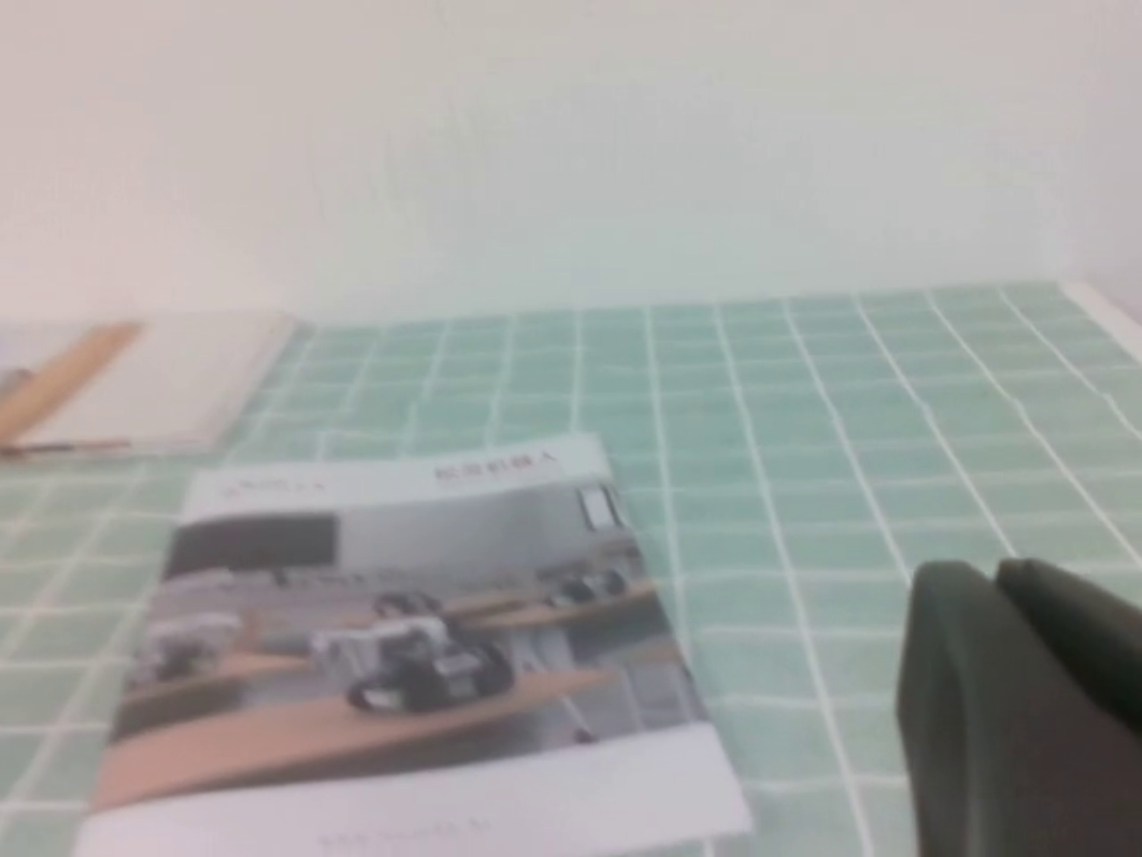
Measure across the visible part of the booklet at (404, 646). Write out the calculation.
True size ≈ 21.4 cm
Edge pixels: (138, 646), (678, 646)
Size in pixels = 678 - 138 = 540 px
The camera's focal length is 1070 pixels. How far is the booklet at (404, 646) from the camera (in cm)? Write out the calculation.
Depth = focal length × true size / size in pixels = 1070 × 21.4 / 540 = 42.4 cm
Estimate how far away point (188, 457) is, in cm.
61.5
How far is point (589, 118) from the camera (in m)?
0.717
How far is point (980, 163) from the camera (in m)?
0.709
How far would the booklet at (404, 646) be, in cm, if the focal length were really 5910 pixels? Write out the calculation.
Depth = focal length × true size / size in pixels = 5910 × 21.4 / 540 = 234.2 cm
